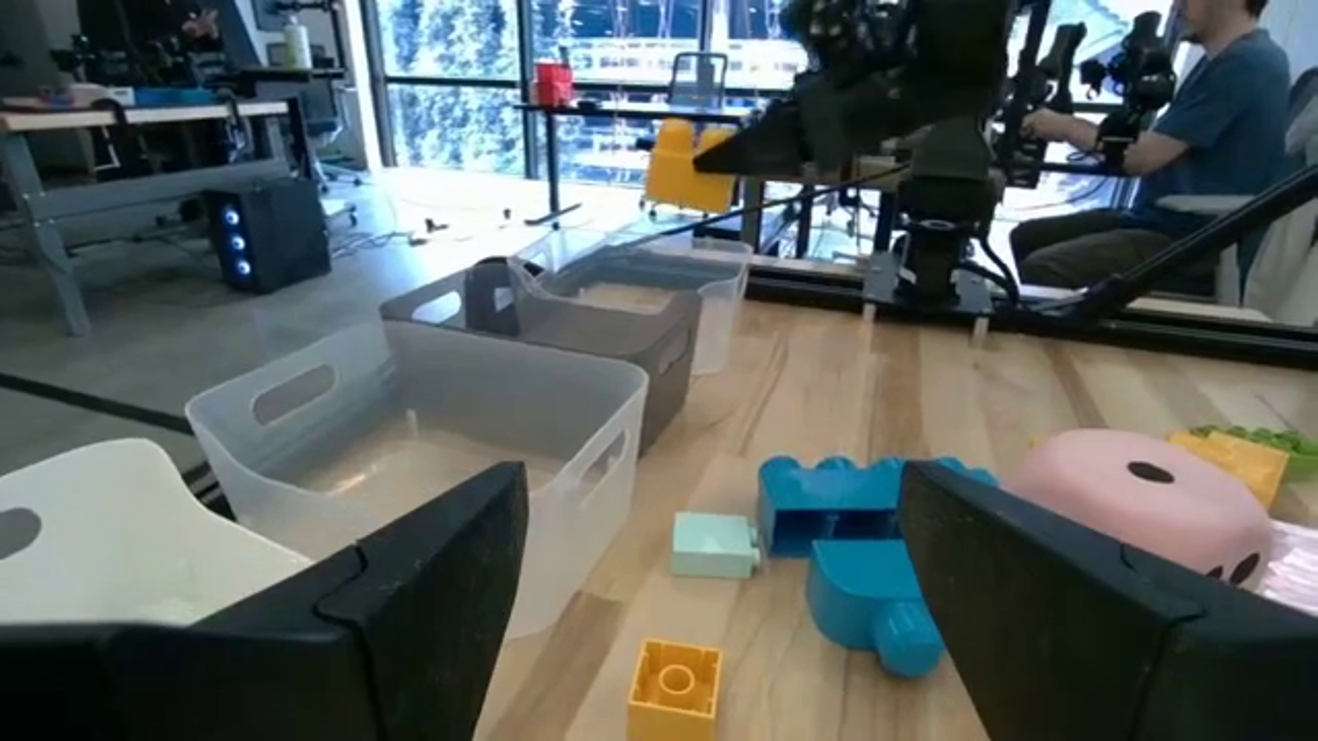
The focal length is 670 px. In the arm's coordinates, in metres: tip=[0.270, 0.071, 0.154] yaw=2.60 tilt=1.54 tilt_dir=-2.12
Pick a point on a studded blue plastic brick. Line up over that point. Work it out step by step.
Studded blue plastic brick: pixel (826, 503)
Spot straight below the gripper: below the image
Offset right in the image ≈ 0.076 m
Offset up in the image ≈ 0.199 m
Image right, in the arm's axes = (cos(yaw), sin(yaw)) = (cos(2.60), sin(2.60)) = (-0.857, 0.516)
Image up, in the arm's axes = (-sin(yaw), cos(yaw)) = (-0.516, -0.857)
Move = offset right · image right + offset up · image up = 0.076 · (-0.857, 0.516) + 0.199 · (-0.516, -0.857) = (-0.168, -0.131) m
Target = tip + move = (0.270, 0.071) + (-0.168, -0.131) = (0.102, -0.060) m
Distance to move = √((-0.168)² + (-0.131)²) = 0.213 m
Already lined up (within 0.02 m)? 0.213 ≥ 0.02, so no
